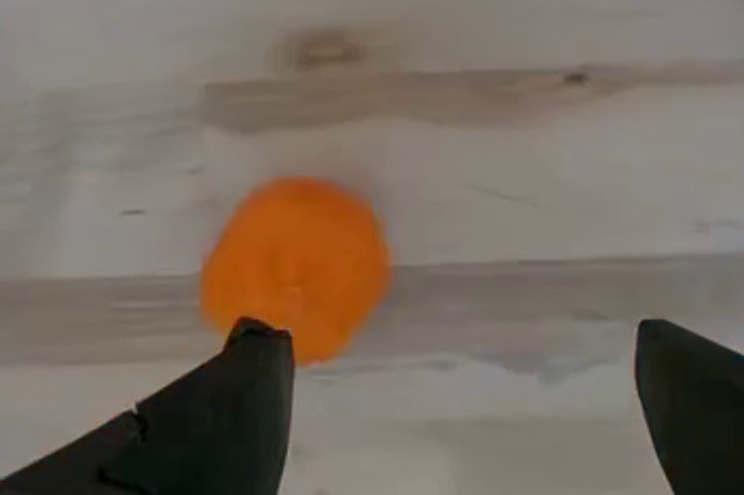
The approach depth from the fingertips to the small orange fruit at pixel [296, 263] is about 4.5 cm.
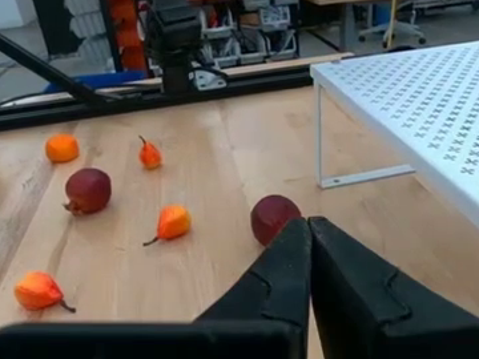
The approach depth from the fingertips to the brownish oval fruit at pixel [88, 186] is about 32.3 cm.
